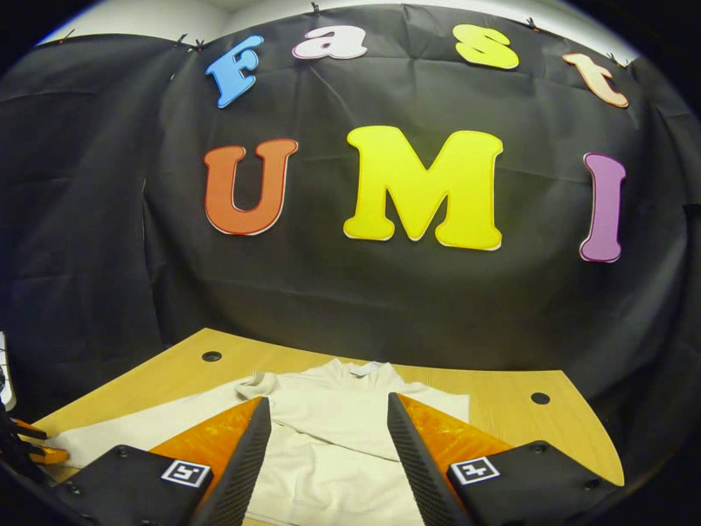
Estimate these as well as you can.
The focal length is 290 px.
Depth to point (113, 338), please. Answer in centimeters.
~66.3 centimeters
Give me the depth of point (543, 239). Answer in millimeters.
~533 millimeters
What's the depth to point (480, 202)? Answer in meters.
~0.560 meters
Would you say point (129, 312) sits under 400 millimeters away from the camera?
no
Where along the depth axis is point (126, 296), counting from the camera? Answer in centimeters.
~71.8 centimeters
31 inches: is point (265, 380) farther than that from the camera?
no
